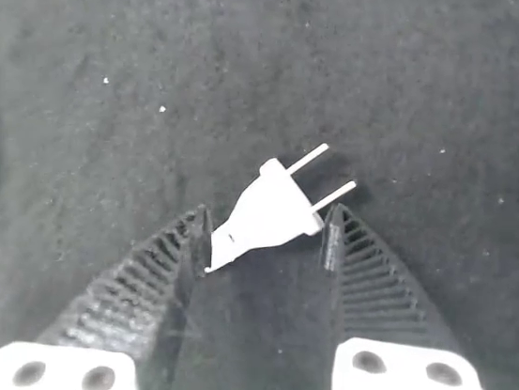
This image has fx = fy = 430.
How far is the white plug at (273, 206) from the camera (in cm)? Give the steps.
True span ≈ 2.3 cm
Endpoints: (260, 168), (286, 241)
Apparent span = √((286 - 260)² + (241 - 168)²) = 77 px
Distance = focal length · true span / apparent span = 430 · 2.3 / 77 = 12.8 cm
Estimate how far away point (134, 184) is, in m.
0.142
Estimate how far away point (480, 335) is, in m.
0.117
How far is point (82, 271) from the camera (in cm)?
14.8
